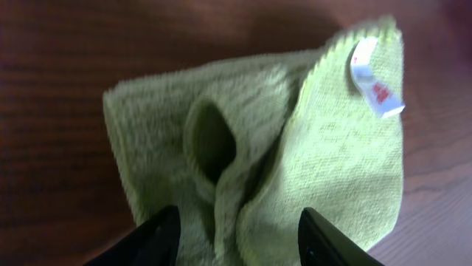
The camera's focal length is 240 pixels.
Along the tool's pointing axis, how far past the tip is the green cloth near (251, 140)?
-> 7 mm.
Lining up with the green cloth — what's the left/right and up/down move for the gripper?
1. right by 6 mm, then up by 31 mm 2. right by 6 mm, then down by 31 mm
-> 1
